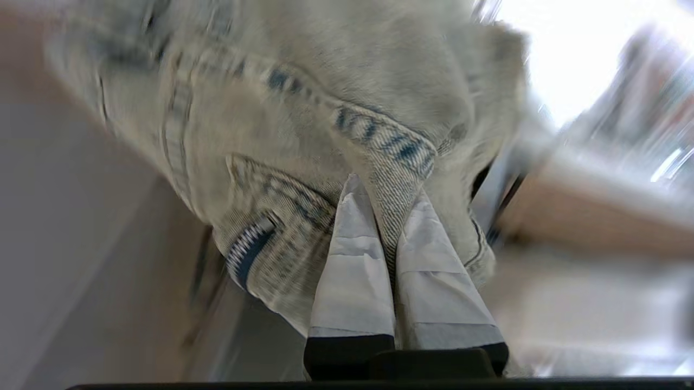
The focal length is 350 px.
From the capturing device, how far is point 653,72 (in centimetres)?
52.5

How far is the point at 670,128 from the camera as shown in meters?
0.520

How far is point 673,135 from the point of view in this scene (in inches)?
20.53

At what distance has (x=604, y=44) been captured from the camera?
53.5 centimetres

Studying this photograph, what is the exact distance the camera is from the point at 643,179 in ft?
1.579

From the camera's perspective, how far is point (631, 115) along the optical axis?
51.2 cm

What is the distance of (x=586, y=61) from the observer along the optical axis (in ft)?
1.758

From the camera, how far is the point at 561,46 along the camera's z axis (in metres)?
0.520

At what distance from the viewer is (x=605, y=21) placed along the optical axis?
54.8 cm
